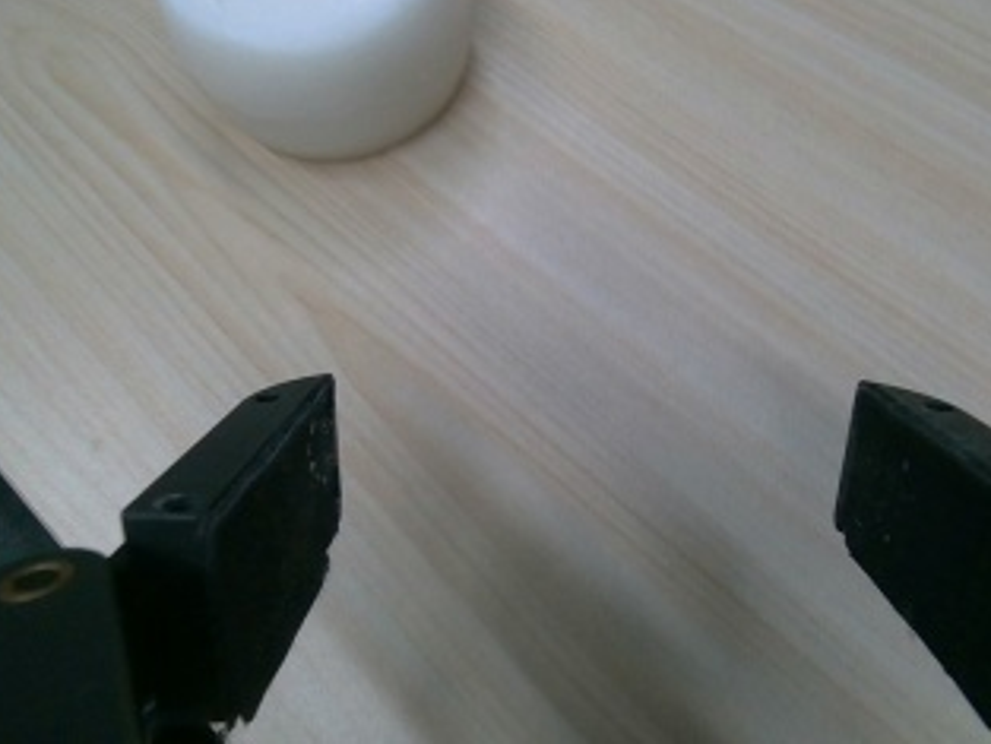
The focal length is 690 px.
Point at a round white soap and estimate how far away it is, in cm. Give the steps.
Location: (327, 61)
Opposite edges: (191, 71), (460, 71)
Span in the image = 460 - 191 = 269 px
True span ≈ 5.7 cm
Depth = focal length × true span / span in the image = 690 × 5.7 / 269 = 14.6 cm
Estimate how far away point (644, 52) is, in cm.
17.3
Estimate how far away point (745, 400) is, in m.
0.141
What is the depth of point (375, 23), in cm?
13.5
